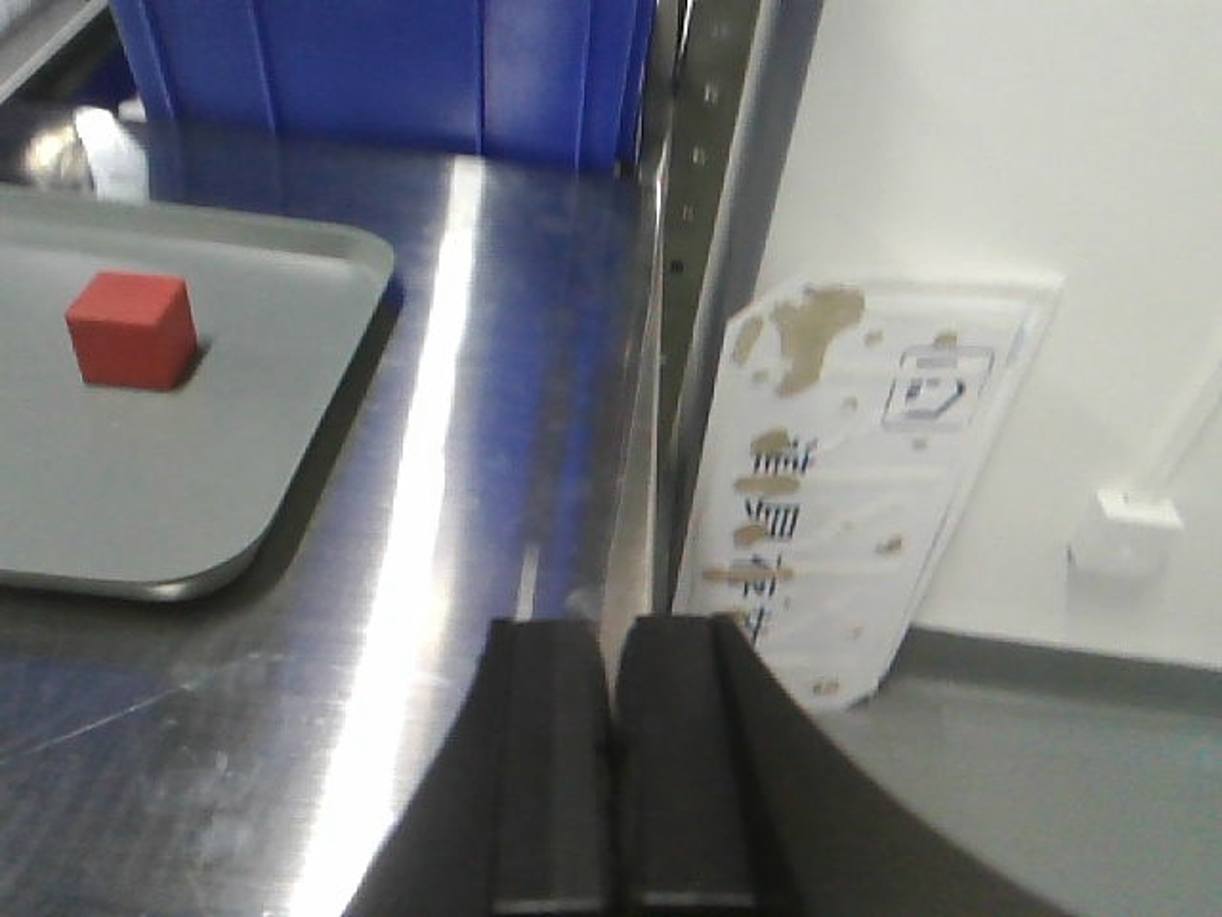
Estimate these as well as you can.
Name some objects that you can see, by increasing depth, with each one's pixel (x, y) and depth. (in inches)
1. gray tray: [104, 491]; 13.2 in
2. red cube: [126, 329]; 14.2 in
3. blue plastic bin: [556, 83]; 22.2 in

